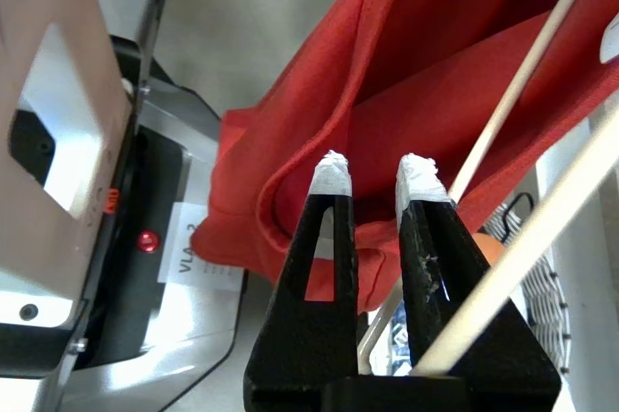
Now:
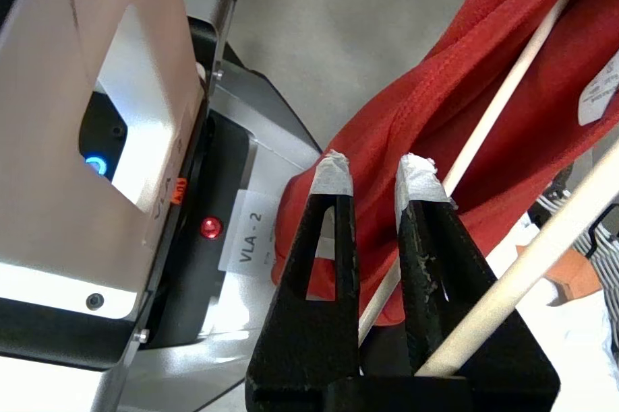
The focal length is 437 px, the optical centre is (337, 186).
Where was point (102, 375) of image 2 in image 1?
[39, 383]
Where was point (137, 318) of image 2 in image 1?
[74, 326]
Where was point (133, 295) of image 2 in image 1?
[68, 302]
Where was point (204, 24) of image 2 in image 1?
[128, 42]
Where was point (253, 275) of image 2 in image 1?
[194, 284]
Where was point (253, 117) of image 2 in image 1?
[185, 132]
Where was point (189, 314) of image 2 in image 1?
[130, 328]
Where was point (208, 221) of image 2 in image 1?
[145, 234]
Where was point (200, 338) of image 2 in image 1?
[143, 351]
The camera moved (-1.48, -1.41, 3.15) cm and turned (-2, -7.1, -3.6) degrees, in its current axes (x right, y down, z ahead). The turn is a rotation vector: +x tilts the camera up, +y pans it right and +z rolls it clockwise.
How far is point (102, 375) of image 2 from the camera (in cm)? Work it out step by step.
Same point in image 1: (39, 383)
Lens distortion: small
Without the rotation = (39, 383) rotated by (2, 7.1, 3.6) degrees = (106, 336)
Disparity in y = 336 - 375 = -39 px
Pixels from centre = 336 - 186 = 150 px
Depth = (focal length * move down - pixels from centre * move ahead) / disparity = (437 * (-1.41) - 150 * 3.15) / (-39) = (-616.17 - 472.5) / (-39) = -1088.67 / (-39) = 27.9 cm
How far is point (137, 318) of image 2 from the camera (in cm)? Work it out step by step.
Same point in image 1: (74, 326)
Lens distortion: small
Without the rotation = (74, 326) rotated by (2, 7.1, 3.6) degrees = (138, 287)
Disparity in y = 287 - 318 = -31 px
Pixels from centre = 287 - 186 = 101 px
Depth = (focal length * move down - pixels from centre * move ahead) / disparity = (437 * (-1.41) - 101 * 3.15) / (-31) = (-616.17 - 318.15) / (-31) = -934.32 / (-31) = 30.1 cm
